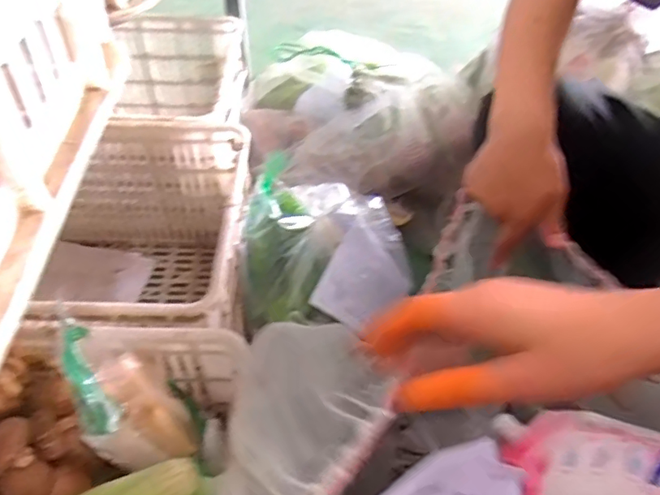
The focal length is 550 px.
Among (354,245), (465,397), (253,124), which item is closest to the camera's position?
(465,397)

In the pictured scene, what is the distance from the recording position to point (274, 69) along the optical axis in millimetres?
1039

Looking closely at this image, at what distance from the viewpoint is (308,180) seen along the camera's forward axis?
0.938 meters

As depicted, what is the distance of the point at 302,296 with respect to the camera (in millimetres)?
707

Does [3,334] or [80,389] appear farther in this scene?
[80,389]

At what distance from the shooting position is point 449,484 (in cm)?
30.8

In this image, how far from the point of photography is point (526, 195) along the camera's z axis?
57.3cm

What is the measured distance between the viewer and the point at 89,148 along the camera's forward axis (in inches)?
8.28

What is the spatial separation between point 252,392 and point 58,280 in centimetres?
59.7

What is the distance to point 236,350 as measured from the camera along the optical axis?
0.543m

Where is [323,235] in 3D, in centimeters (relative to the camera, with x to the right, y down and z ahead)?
(-0.9, -1.6, 75.8)

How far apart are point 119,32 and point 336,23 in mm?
861

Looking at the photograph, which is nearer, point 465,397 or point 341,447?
point 465,397

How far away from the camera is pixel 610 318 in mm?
259

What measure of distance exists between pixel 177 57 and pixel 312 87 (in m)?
0.280

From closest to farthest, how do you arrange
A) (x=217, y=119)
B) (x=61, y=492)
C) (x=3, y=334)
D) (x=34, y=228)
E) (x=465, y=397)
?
(x=3, y=334) → (x=34, y=228) → (x=465, y=397) → (x=61, y=492) → (x=217, y=119)

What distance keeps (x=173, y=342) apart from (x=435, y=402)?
0.340m

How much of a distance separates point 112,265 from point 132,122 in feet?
0.896

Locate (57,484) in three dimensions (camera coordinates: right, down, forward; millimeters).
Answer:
(-242, 211, 477)

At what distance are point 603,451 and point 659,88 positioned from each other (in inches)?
24.77

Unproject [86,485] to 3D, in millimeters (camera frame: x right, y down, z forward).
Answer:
(-221, 216, 489)

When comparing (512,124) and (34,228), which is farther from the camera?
(512,124)

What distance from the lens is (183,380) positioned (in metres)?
0.608
